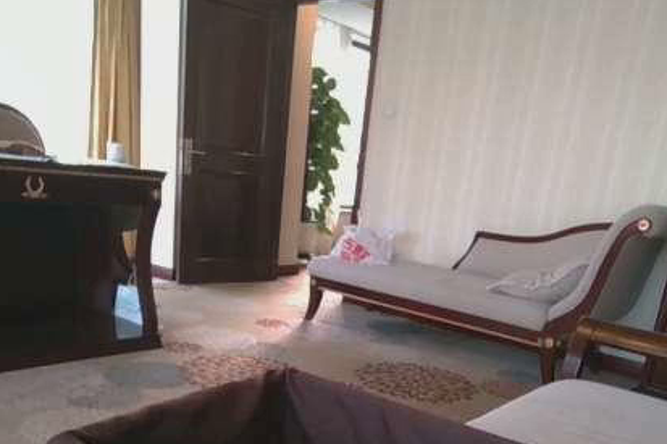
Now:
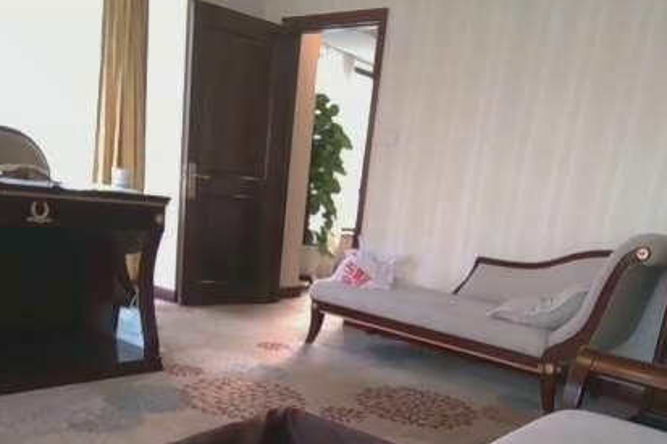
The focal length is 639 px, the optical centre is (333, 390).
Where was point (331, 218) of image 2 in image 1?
[330, 195]
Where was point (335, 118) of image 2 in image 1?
[332, 92]
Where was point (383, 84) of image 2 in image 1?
[381, 57]
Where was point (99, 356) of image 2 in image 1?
[97, 332]
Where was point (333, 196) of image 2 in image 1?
[331, 172]
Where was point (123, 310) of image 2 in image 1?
[121, 287]
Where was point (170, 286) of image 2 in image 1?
[168, 264]
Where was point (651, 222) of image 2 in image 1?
[652, 194]
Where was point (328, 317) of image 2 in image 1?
[327, 293]
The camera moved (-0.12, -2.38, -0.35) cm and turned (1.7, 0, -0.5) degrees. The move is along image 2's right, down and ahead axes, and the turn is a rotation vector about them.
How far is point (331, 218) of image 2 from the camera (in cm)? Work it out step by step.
Match in image 1: (330, 195)
Lens distortion: small
With the camera's turn undone = (330, 195) rotated by (-1.7, 0, 0.5) degrees = (332, 216)
Disparity in y = 216 - 218 = -2 px, too small to triangulate
Depth ≈ 555.4 cm
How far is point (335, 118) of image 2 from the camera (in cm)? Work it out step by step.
Match in image 1: (332, 92)
Lens distortion: small
With the camera's turn undone = (332, 92) rotated by (-1.7, 0, 0.5) degrees = (334, 115)
Disparity in y = 115 - 118 = -3 px, too small to triangulate
Depth ≈ 526.1 cm
